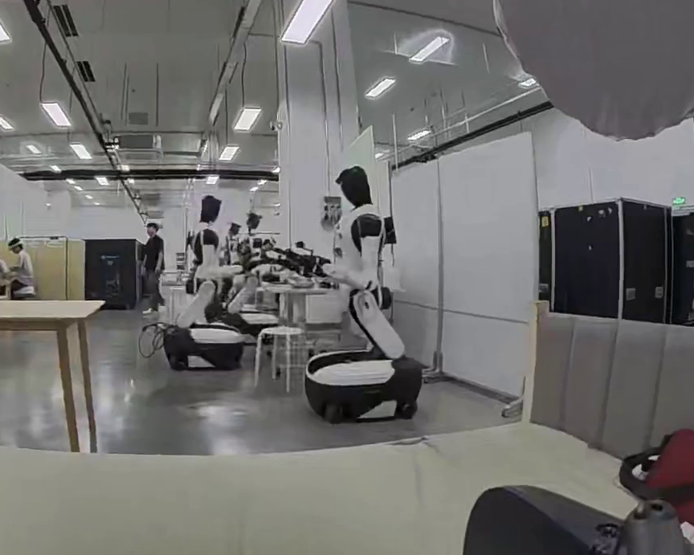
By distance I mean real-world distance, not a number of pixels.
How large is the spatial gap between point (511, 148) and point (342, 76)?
13.279 ft

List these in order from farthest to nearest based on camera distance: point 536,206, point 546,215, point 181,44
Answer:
point 181,44 > point 546,215 > point 536,206

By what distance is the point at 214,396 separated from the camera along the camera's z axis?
3134 millimetres

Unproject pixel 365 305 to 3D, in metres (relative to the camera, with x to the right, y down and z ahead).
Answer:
(0.115, 0.172, 2.852)

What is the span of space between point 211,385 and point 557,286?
11.599 ft

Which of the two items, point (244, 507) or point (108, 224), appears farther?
point (108, 224)

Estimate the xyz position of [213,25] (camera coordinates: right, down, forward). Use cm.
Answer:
(-197.6, -419.6, 656.9)

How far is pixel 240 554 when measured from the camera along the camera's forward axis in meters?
0.680

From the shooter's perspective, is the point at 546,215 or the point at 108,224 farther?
the point at 108,224

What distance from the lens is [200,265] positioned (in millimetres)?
3812

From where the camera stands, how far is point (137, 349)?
4572 mm

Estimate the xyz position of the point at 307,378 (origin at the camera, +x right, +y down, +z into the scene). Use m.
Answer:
(-0.230, 0.626, 2.793)

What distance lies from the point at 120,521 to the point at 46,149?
8531 millimetres

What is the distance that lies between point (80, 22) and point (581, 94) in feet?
24.798

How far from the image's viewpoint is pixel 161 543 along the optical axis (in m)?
0.673

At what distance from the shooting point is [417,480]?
102.0 centimetres

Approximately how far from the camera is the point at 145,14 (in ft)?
19.701

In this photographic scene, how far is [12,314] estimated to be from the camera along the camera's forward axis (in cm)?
152.9

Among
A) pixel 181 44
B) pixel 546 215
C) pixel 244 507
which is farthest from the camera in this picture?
pixel 181 44

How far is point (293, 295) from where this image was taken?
4214mm

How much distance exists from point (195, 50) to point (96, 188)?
10.112ft

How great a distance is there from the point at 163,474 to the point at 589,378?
1144mm

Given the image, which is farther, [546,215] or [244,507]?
[546,215]
